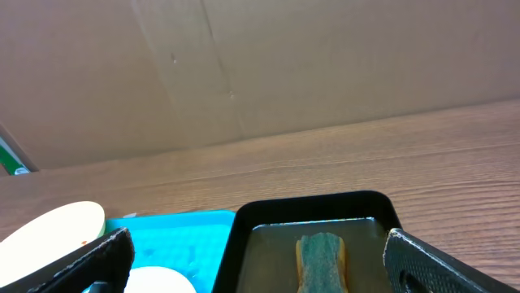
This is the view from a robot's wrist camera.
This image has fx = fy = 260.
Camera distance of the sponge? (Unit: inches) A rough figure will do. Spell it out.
eleven inches
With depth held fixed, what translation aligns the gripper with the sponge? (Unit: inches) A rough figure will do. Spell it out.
right three inches / down six inches
